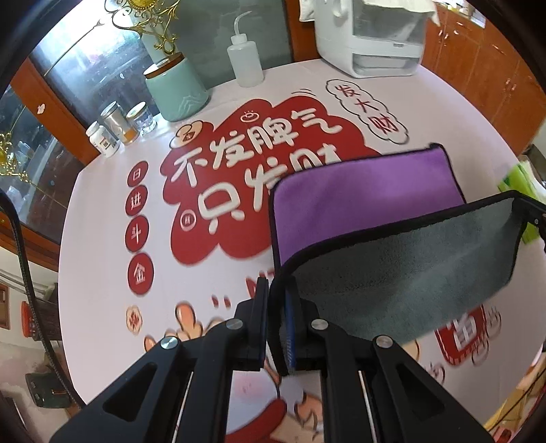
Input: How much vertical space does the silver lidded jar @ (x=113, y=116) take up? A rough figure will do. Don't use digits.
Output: Eleven centimetres.
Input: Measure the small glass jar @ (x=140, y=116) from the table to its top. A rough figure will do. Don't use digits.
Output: Seven centimetres.
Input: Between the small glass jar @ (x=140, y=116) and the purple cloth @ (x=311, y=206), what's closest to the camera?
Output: The purple cloth.
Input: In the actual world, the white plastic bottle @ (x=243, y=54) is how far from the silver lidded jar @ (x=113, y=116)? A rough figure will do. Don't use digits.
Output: Thirty-one centimetres.
